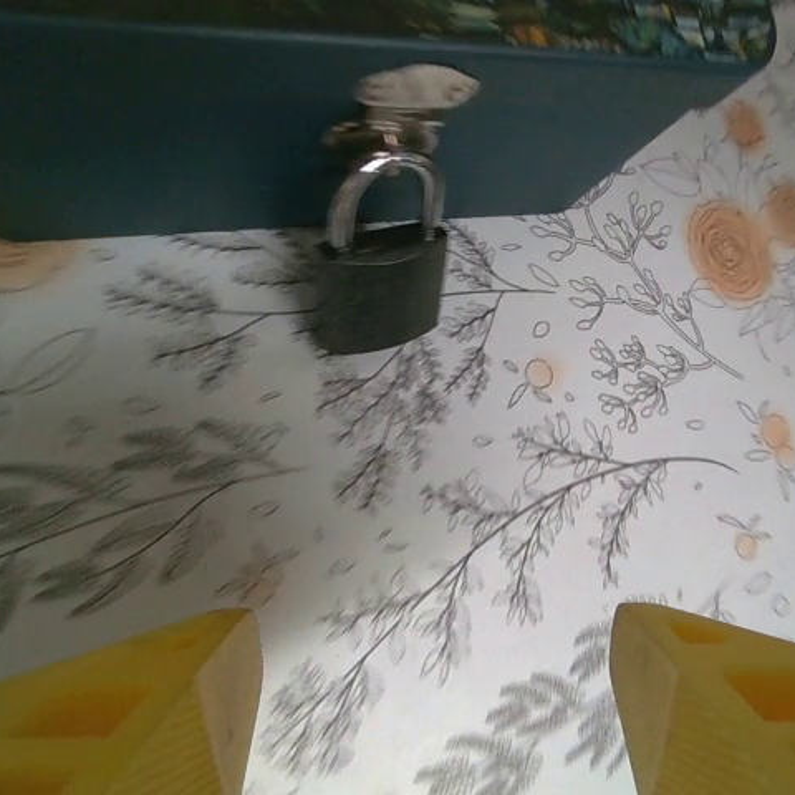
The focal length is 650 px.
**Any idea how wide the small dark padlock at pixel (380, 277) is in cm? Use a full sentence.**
Measured across, the small dark padlock at pixel (380, 277) comes to 2.9 cm.

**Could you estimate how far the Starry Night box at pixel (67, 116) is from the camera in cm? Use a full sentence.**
From the lens, the Starry Night box at pixel (67, 116) is about 10.2 cm away.

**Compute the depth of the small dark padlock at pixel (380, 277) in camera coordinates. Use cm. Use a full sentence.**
The depth of the small dark padlock at pixel (380, 277) is 14.7 cm.

